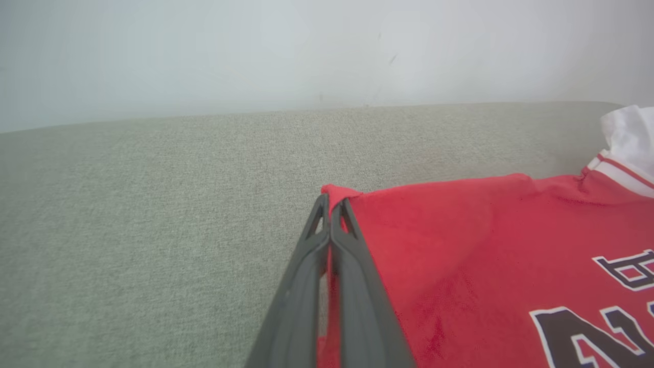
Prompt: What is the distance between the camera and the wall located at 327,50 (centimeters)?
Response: Approximately 38 cm

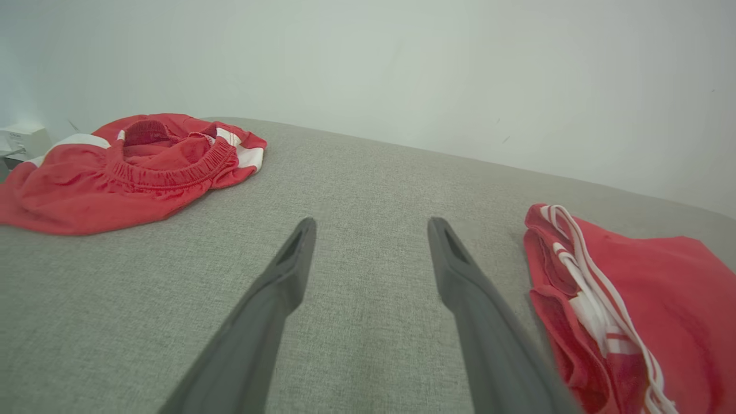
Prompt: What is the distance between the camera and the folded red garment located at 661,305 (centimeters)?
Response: Approximately 19 cm

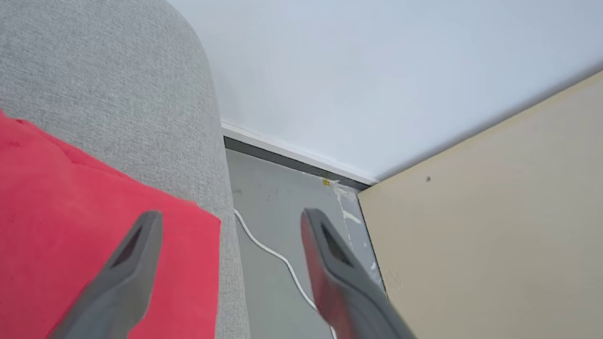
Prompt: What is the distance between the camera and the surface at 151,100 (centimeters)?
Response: Approximately 25 cm

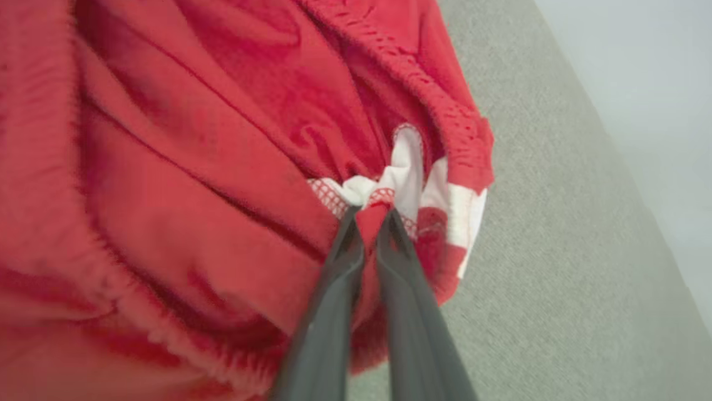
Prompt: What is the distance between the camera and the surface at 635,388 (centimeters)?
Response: Approximately 25 cm

